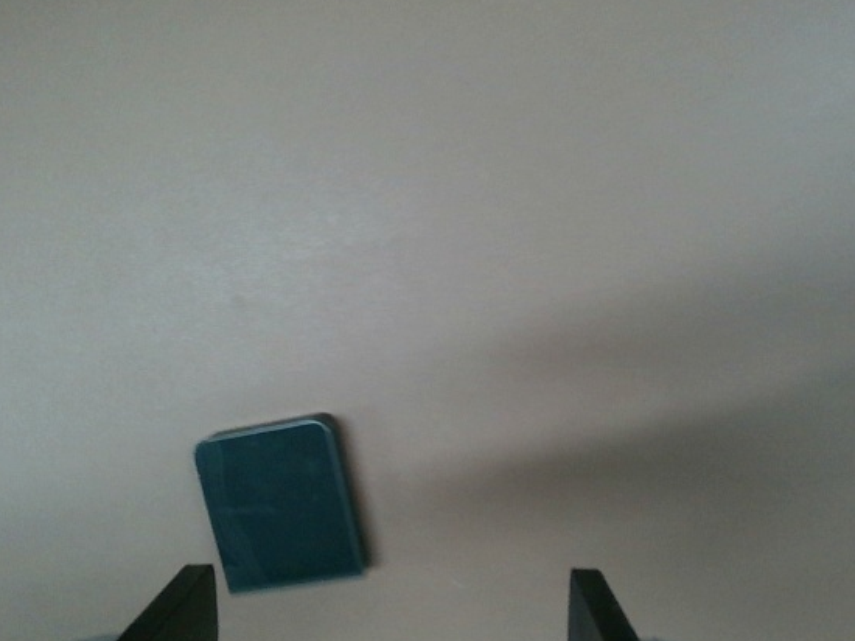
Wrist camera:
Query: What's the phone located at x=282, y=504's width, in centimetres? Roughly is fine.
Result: about 8 centimeters
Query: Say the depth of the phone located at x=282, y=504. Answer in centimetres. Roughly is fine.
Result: about 30 centimeters
